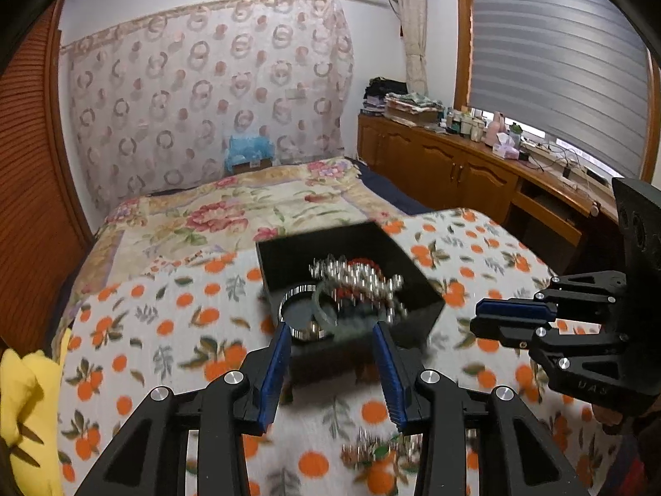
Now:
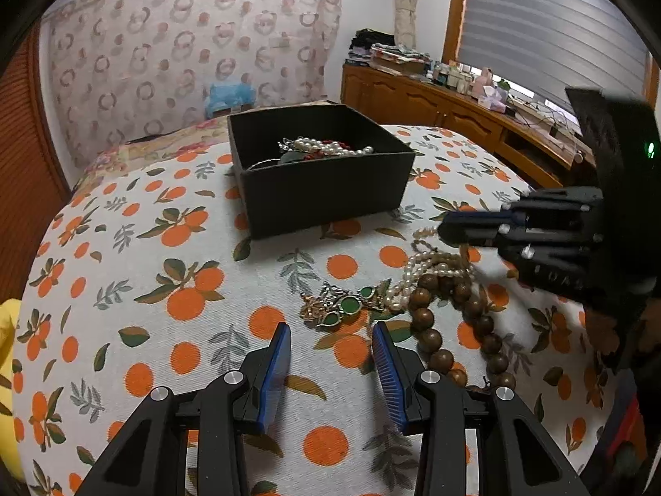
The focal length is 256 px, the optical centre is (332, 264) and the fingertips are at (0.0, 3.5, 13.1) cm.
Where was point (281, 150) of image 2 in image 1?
[312, 276]
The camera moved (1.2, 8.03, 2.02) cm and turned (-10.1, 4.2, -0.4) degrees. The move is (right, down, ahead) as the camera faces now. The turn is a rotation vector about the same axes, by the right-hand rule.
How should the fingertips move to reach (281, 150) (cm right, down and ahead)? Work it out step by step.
Same point in image 1: (312, 276)
Lens distortion: too large to triangulate
Estimated depth ≈ 23.6 cm
Right of the camera ≈ -5.1 cm
Down from the camera ≈ -11.5 cm
Offset = (right, down, depth) - fingertips = (-5.1, -11.5, 23.6) - (0.0, 3.5, 13.1) = (-5.1, -15.0, 10.5) cm
Would closing now pinch that exact spot? no
